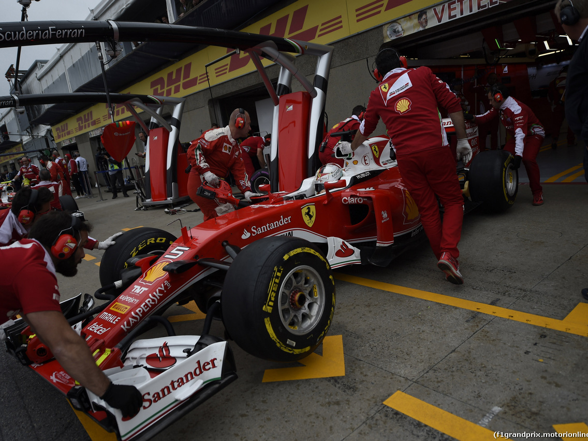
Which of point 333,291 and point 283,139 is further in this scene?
point 283,139

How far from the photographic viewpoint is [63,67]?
919 inches

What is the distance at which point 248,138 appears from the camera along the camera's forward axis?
10.8m

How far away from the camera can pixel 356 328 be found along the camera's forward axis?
2925 millimetres

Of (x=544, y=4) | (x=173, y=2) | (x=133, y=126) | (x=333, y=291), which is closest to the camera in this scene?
(x=333, y=291)

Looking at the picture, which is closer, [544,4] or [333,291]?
[333,291]

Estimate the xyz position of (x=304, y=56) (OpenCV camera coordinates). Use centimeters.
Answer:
(28, -436, 1040)

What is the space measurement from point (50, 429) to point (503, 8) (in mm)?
7925

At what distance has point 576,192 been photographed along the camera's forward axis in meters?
5.70

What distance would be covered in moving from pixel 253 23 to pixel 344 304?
10591 millimetres

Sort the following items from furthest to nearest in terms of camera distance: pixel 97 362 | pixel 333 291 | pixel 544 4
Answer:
pixel 544 4 → pixel 333 291 → pixel 97 362

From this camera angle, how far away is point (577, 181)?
21.0 feet

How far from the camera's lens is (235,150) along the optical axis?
18.9 ft

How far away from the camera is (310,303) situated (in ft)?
8.35

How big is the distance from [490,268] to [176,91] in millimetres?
14314

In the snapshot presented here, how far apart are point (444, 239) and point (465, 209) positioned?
1.53m

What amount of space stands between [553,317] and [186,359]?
237 cm

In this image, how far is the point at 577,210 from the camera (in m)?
4.81

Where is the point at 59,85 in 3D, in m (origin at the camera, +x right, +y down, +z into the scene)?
(-14.81, -8.50, 24.33)

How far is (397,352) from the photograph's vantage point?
2.52 metres

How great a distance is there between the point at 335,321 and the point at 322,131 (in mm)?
3867

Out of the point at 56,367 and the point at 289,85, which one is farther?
the point at 289,85

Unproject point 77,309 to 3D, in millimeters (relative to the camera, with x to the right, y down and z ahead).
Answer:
(-1726, 707, 3075)
